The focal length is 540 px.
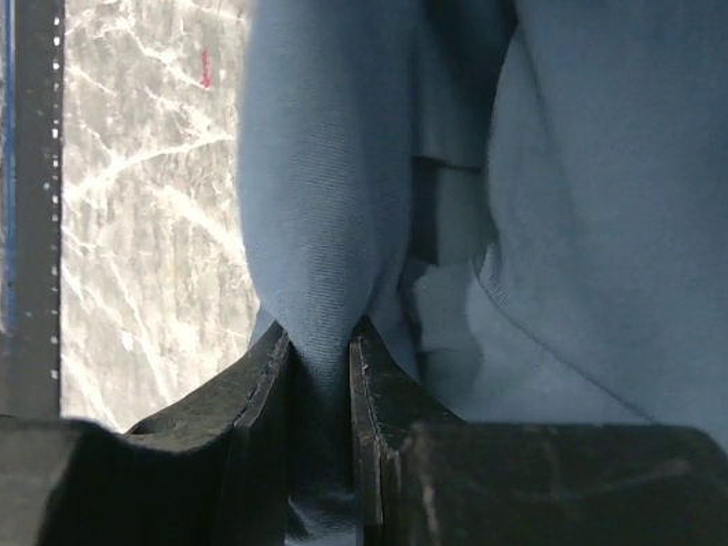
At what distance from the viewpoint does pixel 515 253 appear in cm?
13.6

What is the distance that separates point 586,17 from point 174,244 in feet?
0.61

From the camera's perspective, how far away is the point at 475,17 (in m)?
0.14

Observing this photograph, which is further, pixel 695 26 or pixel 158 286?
pixel 158 286

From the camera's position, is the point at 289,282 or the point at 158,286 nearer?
the point at 289,282

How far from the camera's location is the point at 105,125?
0.27m

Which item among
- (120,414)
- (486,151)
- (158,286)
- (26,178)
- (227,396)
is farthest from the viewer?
(26,178)

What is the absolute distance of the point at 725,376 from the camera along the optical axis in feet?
0.36

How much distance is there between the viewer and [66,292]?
0.30 m

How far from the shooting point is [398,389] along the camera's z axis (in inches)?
3.70

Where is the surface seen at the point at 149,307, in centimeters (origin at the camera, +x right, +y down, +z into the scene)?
(-10.2, 1.6, 25.4)

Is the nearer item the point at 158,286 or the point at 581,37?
the point at 581,37

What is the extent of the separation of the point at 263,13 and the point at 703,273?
0.368 feet

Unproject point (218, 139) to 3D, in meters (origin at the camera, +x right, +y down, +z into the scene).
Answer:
(-0.060, -0.055, 0.219)

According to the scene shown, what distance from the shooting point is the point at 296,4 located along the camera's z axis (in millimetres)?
123

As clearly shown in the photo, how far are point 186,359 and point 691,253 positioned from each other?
0.649 ft

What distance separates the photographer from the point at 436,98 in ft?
0.50

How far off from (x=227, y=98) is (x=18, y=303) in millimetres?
226

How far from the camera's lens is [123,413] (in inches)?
10.73

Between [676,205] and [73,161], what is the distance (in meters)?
0.29

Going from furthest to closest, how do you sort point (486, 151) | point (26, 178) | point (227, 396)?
point (26, 178) → point (486, 151) → point (227, 396)

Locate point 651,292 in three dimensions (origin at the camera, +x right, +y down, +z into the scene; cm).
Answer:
(6.1, 0.4, 11.7)
